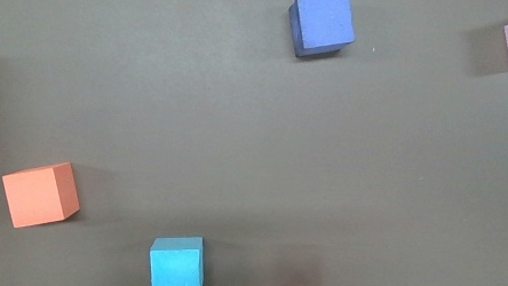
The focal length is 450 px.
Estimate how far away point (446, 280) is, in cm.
60.9
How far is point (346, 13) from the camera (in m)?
0.49
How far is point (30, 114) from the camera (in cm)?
55.5
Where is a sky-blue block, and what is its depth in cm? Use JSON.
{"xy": [175, 256], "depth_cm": 52.6}
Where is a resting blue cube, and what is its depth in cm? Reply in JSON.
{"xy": [320, 16], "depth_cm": 49.4}
